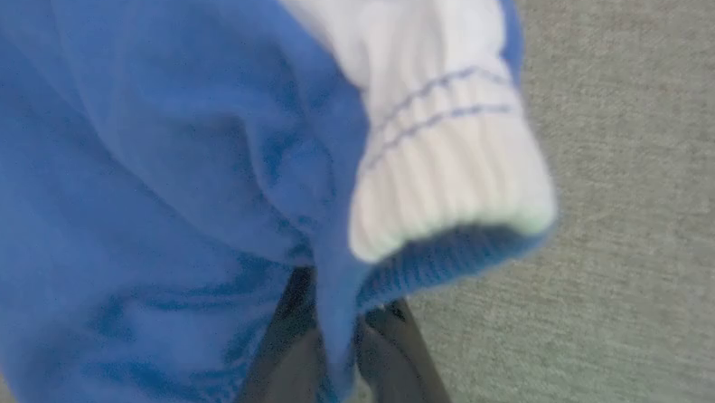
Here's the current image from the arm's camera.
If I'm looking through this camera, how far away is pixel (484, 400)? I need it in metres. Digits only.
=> 0.102
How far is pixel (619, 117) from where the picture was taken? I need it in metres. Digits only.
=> 0.103
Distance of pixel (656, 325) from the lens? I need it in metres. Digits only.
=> 0.098
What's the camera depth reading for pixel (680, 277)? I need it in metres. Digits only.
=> 0.098
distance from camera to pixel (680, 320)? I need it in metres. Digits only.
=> 0.097
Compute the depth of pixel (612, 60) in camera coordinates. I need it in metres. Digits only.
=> 0.105
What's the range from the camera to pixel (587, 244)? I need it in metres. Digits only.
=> 0.101
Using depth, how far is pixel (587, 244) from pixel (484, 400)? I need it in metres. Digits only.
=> 0.041
